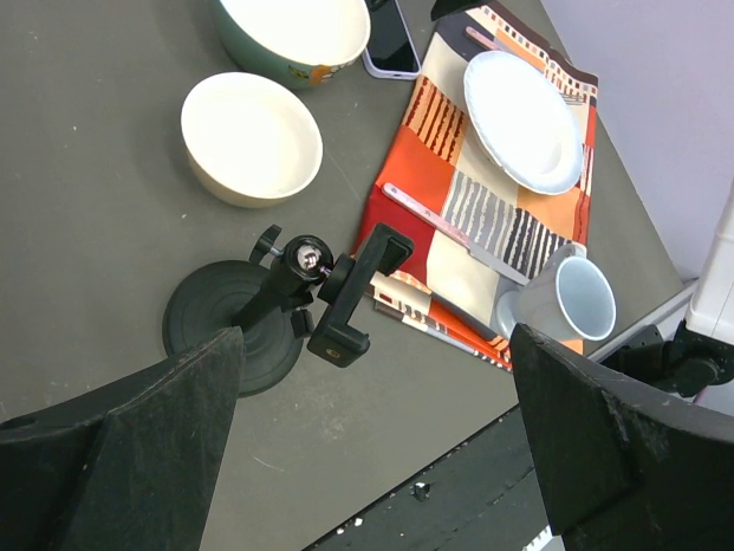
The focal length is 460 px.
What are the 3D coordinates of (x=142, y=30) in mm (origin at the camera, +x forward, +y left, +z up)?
(423, 206, 225)

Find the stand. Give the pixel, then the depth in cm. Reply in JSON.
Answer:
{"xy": [301, 290], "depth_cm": 24.5}

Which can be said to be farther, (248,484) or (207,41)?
(207,41)

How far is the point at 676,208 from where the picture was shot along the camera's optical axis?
30.30 inches

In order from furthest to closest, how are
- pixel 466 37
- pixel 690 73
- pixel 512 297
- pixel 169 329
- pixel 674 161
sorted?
pixel 674 161 > pixel 690 73 > pixel 466 37 > pixel 512 297 > pixel 169 329

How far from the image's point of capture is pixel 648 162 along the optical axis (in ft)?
2.567

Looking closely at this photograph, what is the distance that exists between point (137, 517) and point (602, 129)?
0.853 m

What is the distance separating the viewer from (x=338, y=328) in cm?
21.5

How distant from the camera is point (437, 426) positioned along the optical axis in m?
0.443

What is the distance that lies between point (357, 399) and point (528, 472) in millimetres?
207

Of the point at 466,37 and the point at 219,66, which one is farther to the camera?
the point at 466,37

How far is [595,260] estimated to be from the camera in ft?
2.092

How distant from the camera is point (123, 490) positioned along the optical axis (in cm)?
8.1

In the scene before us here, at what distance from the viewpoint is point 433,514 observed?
1.342ft

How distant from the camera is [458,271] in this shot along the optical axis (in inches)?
20.01

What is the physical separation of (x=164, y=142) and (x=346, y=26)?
0.727 feet

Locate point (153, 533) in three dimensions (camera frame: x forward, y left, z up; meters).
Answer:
(0.091, 0.043, -0.052)

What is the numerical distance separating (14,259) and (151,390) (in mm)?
310
